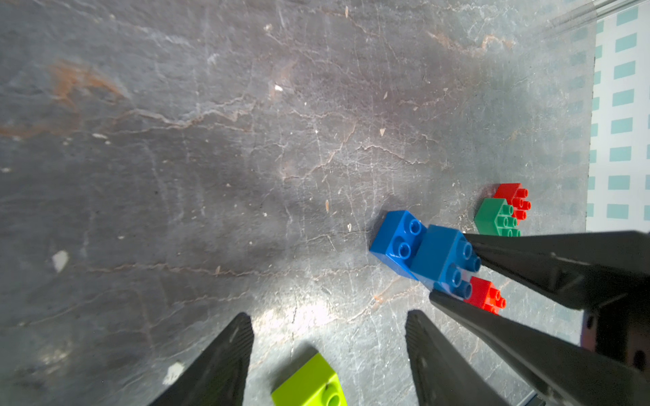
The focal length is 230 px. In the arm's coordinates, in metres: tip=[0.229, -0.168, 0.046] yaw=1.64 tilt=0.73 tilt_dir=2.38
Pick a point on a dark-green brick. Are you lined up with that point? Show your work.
Dark-green brick: at (495, 218)
Going straight down, the gripper lands at: (290, 296)
Offset right in the picture: about 0.204 m
Offset up in the picture: about 0.032 m
Picture right, in the arm's axes = (cos(yaw), sin(yaw)) = (cos(1.64), sin(1.64)) = (-0.069, 0.998)
Picture up, in the arm's axes = (-sin(yaw), cos(yaw)) = (-0.998, -0.069)
Move = offset right * picture right + offset up * picture up = 0.204 * (-0.069, 0.998) + 0.032 * (-0.998, -0.069) = (-0.046, 0.201) m
Goal = tip + move = (0.229, -0.168) + (-0.046, 0.201) = (0.183, 0.033) m
Distance to move = sqrt((-0.046)^2 + 0.201^2) = 0.206 m
Lined up (within 0.02 m)? 0.206 >= 0.02, so no
